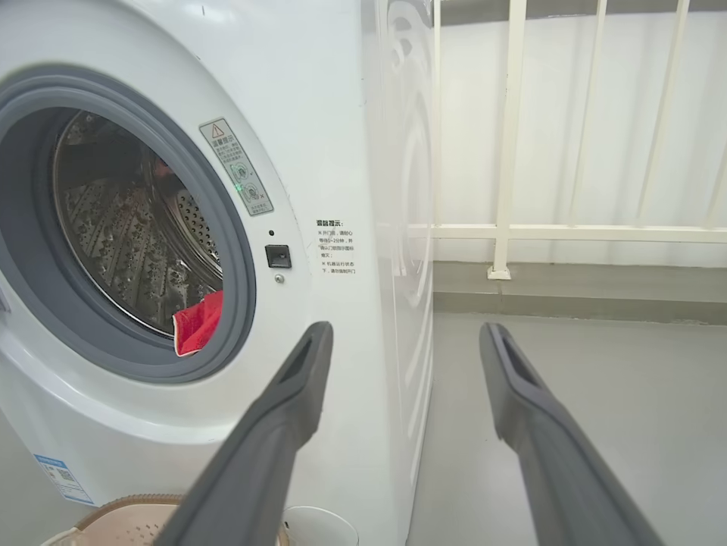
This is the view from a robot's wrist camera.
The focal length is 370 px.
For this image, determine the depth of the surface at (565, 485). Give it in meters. 0.058 meters.
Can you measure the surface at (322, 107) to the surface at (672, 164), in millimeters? 1250 millimeters.
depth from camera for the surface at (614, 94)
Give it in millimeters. 1051 millimeters.
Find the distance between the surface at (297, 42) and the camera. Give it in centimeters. 26.6 centimeters.
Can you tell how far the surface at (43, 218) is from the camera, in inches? 19.5 inches.
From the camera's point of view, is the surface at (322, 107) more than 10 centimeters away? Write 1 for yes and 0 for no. 1
